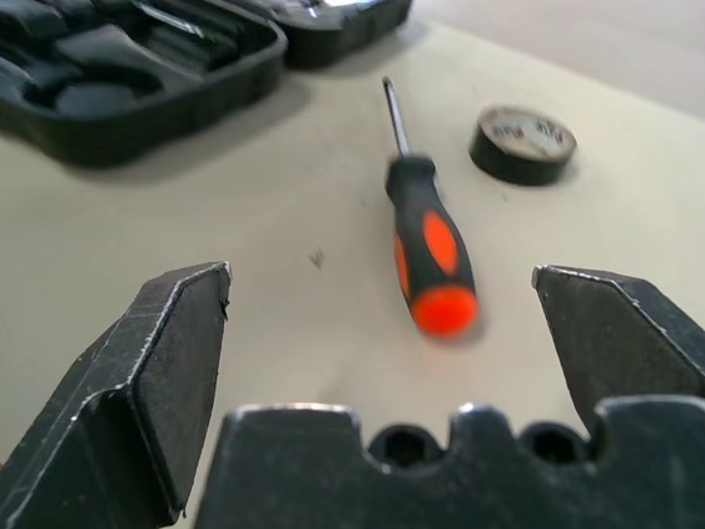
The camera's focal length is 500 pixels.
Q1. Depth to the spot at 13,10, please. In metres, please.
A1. 0.249 m.

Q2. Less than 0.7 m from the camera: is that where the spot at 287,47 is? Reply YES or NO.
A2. YES.

